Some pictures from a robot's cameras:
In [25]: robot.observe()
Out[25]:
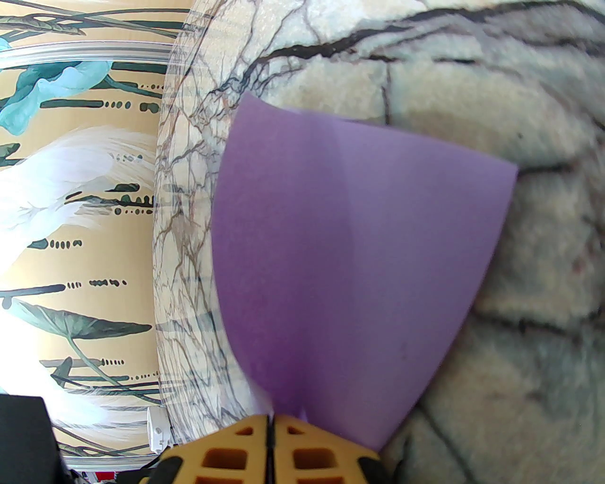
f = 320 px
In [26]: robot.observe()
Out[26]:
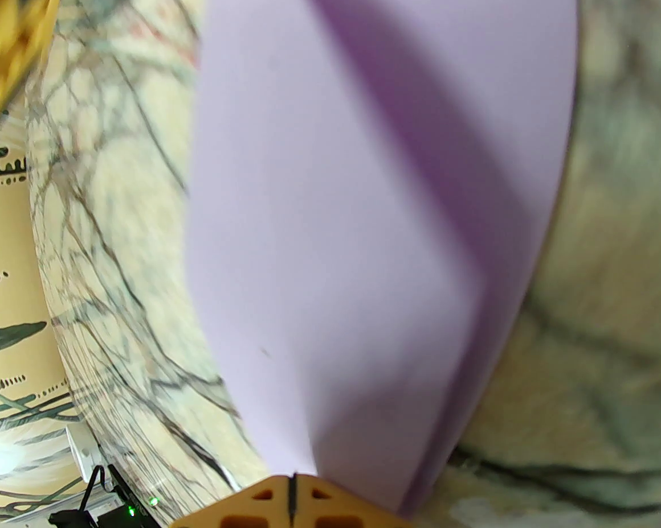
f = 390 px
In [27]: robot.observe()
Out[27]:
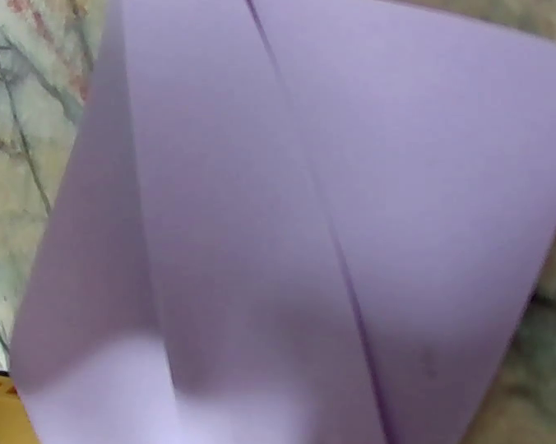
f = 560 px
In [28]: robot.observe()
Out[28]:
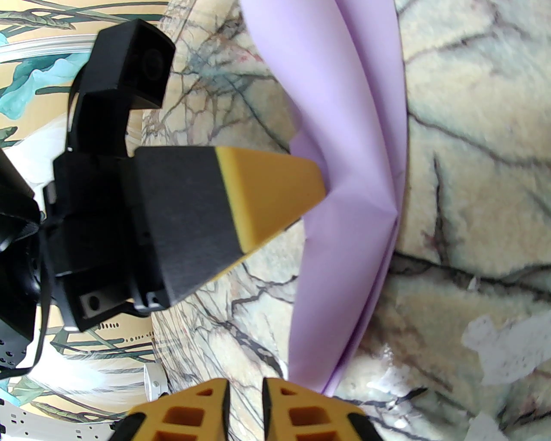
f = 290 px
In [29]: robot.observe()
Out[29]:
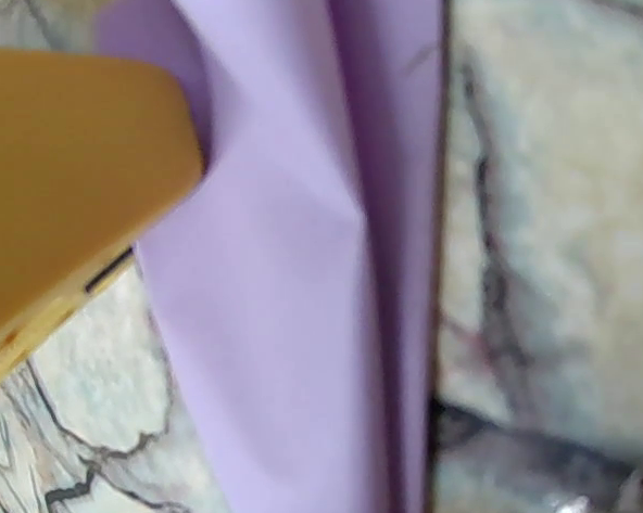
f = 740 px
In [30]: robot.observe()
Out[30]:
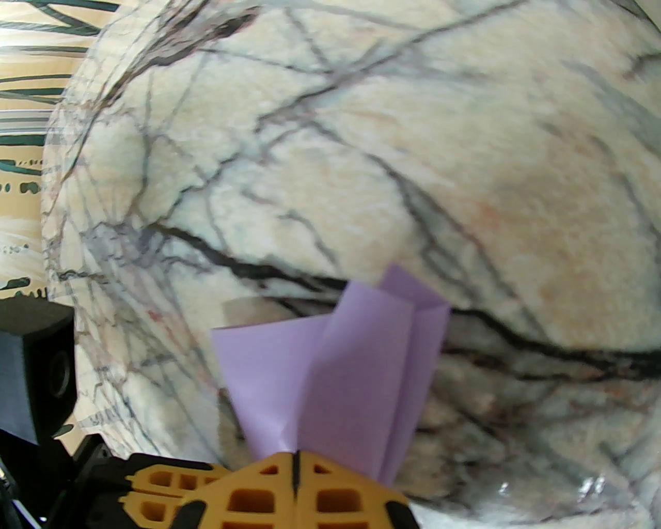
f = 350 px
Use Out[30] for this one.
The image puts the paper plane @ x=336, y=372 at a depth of 8.7 cm.
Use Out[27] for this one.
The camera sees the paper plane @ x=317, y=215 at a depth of 7.8 cm.
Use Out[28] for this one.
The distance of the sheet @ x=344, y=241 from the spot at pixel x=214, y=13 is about 22.6 cm.
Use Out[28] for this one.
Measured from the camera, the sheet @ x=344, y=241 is 10.1 cm away.
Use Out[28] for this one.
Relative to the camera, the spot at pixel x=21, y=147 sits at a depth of 45.6 cm.
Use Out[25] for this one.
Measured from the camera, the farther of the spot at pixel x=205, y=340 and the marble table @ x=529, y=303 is the spot at pixel x=205, y=340.
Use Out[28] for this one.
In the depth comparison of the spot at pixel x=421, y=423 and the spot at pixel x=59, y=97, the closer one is the spot at pixel x=421, y=423.
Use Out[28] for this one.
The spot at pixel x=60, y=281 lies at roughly 8.3 cm from the camera.
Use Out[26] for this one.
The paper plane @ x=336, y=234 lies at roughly 7.6 cm from the camera.
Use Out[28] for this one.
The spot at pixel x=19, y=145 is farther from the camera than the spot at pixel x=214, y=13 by 25.1 cm.
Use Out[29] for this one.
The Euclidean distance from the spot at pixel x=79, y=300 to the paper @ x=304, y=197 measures 4.1 cm.
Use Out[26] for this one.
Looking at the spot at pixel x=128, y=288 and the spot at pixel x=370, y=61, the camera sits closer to the spot at pixel x=370, y=61.
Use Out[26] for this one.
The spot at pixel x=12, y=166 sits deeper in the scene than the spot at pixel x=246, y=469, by 27.4 cm.
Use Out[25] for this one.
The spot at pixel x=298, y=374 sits 9.3 cm from the camera.
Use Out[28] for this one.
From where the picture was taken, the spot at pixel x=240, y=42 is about 16.5 cm away.
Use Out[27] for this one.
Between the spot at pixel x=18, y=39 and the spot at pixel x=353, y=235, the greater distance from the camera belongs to the spot at pixel x=18, y=39.
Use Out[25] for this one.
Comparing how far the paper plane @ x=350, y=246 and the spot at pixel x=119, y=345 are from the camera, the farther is the spot at pixel x=119, y=345.
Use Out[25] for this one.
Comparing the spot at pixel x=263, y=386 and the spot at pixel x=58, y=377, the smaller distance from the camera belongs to the spot at pixel x=263, y=386.
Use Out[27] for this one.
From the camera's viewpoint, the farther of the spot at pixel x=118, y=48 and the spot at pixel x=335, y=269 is the spot at pixel x=118, y=48.
